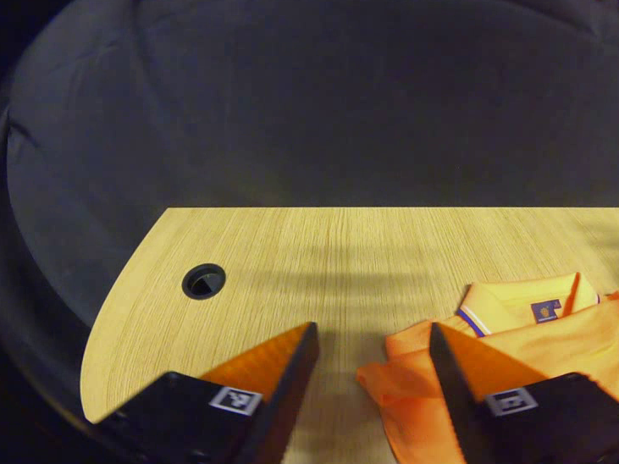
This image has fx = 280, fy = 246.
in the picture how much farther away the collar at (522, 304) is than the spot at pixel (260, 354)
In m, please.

0.083 meters

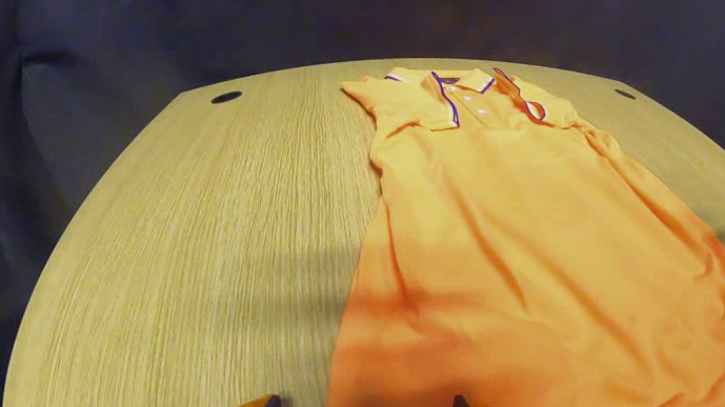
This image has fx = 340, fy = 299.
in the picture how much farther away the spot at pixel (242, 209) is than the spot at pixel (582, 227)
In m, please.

0.046 meters

